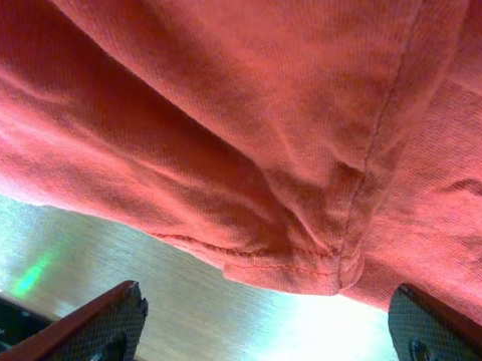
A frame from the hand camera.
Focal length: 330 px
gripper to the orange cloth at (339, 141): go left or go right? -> Right
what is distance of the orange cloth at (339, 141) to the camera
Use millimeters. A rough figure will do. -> Approx. 79 mm
